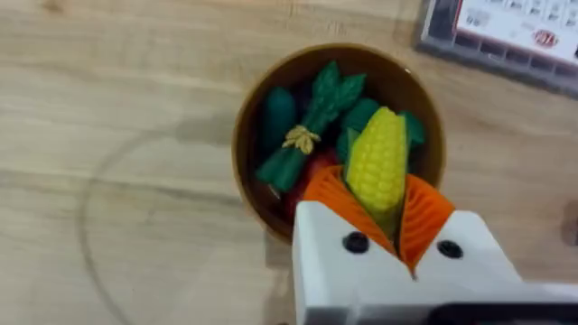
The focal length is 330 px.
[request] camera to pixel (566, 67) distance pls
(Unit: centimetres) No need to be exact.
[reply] Around 30 centimetres.
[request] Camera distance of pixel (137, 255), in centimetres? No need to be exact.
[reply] 29 centimetres.
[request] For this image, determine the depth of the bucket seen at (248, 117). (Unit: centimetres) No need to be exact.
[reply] Close to 23 centimetres.
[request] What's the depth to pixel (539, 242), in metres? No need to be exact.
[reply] It's roughly 0.32 metres from the lens.
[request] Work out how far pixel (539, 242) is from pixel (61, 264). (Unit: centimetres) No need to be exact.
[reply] Around 45 centimetres.
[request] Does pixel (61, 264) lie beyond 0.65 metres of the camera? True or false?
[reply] false
